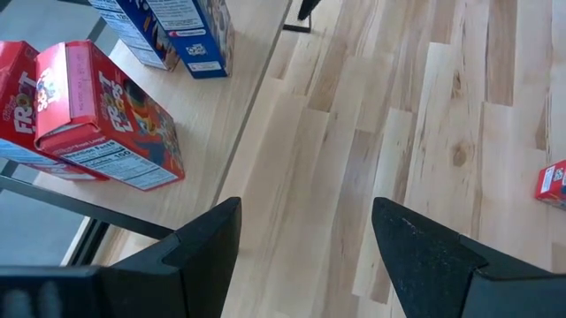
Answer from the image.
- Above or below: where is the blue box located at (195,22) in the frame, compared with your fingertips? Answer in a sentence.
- The blue box located at (195,22) appears above the fingertips in the frame.
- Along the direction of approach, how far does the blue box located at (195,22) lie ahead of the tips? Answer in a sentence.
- Counting only the direction the gripper points, the blue box located at (195,22) is ahead of the jaw tips by 175 millimetres.
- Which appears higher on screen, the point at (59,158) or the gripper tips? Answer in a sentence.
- The point at (59,158) is higher in the 2D image.
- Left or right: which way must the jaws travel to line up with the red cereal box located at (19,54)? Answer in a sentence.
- Relative to the gripper, the red cereal box located at (19,54) is on the left.
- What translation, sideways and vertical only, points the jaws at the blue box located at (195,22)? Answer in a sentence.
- The lateral and vertical move bringing the gripper in line with the blue box located at (195,22) is 88 millimetres to the left and 84 millimetres up.
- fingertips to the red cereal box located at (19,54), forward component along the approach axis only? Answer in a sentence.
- The approach depth from the fingertips to the red cereal box located at (19,54) is about 118 millimetres.
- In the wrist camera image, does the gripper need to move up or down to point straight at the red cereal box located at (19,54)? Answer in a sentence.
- Aiming the end effector at the red cereal box located at (19,54) requires, in the camera image, a move up.
